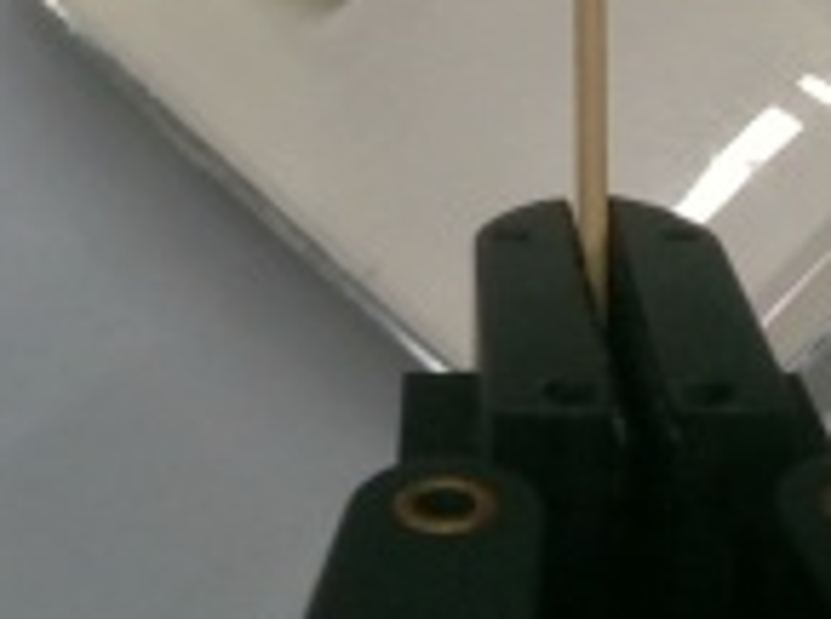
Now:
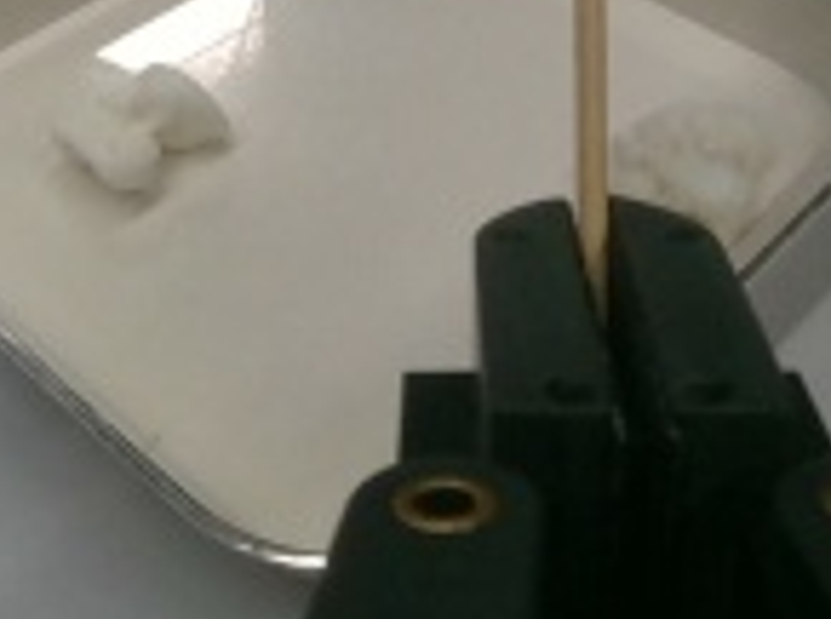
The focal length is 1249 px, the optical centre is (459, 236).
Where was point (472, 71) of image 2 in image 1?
out of view
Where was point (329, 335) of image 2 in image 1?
[546, 160]
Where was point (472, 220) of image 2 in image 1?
[695, 33]
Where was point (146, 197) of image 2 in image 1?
out of view
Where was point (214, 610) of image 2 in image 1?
hidden
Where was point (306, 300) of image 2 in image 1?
[519, 119]
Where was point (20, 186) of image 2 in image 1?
out of view
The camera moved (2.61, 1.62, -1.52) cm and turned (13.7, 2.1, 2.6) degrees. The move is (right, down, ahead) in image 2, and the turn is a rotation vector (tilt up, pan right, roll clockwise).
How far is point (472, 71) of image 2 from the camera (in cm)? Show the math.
Match in image 1: out of view, so can't triangulate
Depth ≈ 23.5 cm
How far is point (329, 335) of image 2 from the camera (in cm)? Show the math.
Match in image 1: (546, 160)
Lens distortion: small
Corrected for the turn = (546, 160) rotated by (-13.7, -2.1, -2.6) degrees = (504, 458)
Disparity in x = 504 − 329 = 175 px
Pixels from centre = 504 − 459 = 45 px
Depth = (focal length × move right − pixels from centre × move ahead) / disparity = (1249 × 2.61 − 45 × (-1.52)) / 175 = (3259.89 − (-68.4)) / 175 = 3328.29 / 175 = 19.0 cm
